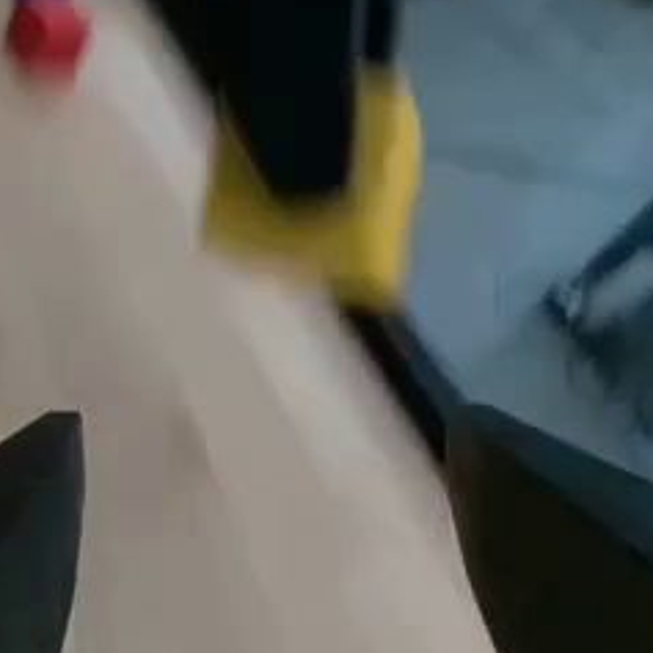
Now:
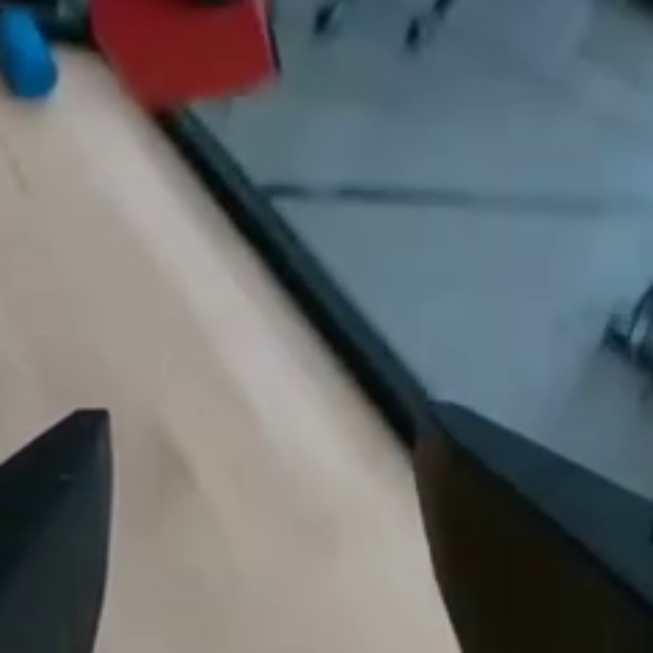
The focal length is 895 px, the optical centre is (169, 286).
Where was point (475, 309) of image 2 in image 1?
[421, 263]
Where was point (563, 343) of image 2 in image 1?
[501, 305]
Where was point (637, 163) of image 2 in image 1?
[590, 135]
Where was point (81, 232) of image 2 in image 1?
[93, 159]
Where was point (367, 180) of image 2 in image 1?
hidden
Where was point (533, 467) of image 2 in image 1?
on the gripper
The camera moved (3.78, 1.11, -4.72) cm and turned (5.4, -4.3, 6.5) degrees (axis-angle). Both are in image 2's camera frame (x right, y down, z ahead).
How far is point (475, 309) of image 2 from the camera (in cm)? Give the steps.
In image 1: (421, 263)
Lens distortion: small
Corrected for the turn = (421, 263) rotated by (-5.4, 4.3, -6.5) degrees = (496, 315)
Parallax in x = 496 - 475 = 21 px
Pixels from centre = 496 - 169 = 327 px
Depth = (focal length × move right - pixels from centre × move ahead) / parallax = (895 × 3.78 - 327 × (-4.72)) / 21 = (3383.1 - (-1543.44)) / 21 = 4926.54 / 21 = 234.6 cm
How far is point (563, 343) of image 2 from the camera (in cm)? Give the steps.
In image 1: (501, 305)
Lens distortion: small
Corrected for the turn = (501, 305) rotated by (-5.4, 4.3, -6.5) degrees = (586, 348)
Parallax in x = 586 - 563 = 23 px
Pixels from centre = 586 - 169 = 417 px
Depth = (focal length × move right - pixels from centre × move ahead) / parallax = (895 × 3.78 - 417 × (-4.72)) / 23 = (3383.1 - (-1968.24)) / 23 = 5351.34 / 23 = 232.7 cm
